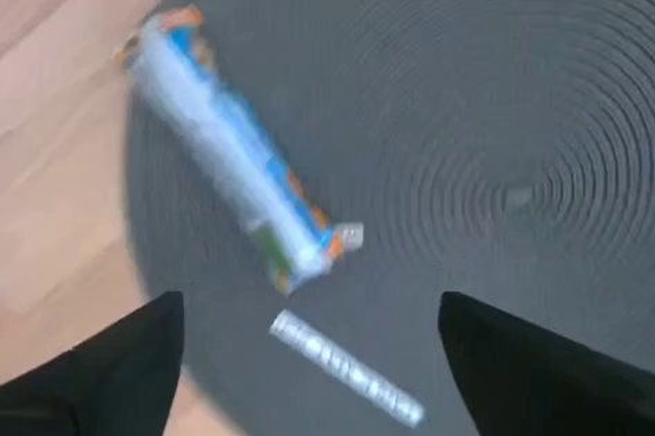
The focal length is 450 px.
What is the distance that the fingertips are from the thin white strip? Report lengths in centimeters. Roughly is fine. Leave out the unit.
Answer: 14
